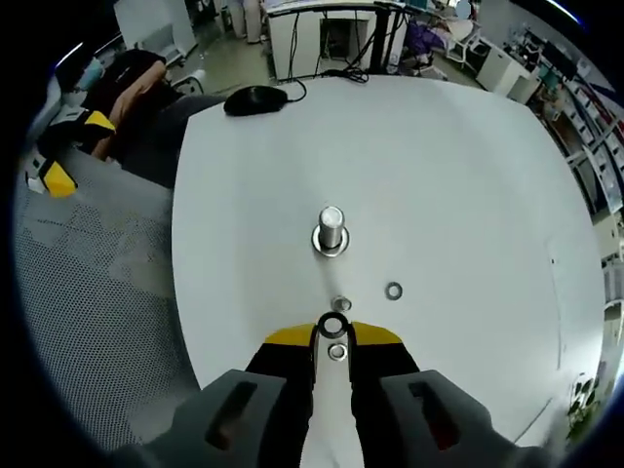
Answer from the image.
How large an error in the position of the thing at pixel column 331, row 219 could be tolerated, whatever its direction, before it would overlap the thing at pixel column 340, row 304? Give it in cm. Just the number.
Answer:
4.5
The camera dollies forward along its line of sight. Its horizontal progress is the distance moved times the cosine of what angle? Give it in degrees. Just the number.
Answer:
71
